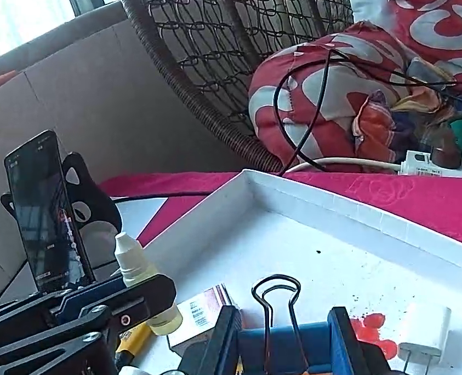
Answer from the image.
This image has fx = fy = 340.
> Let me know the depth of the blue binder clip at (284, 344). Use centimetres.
Roughly 10.5 centimetres.
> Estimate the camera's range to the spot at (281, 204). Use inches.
Roughly 11.7 inches.
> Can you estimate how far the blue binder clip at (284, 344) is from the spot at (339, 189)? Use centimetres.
Roughly 22.6 centimetres.
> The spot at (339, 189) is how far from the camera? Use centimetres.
Roughly 30.8 centimetres.
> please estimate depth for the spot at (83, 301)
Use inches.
Roughly 6.4 inches.
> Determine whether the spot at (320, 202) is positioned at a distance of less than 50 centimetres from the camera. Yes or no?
Yes.
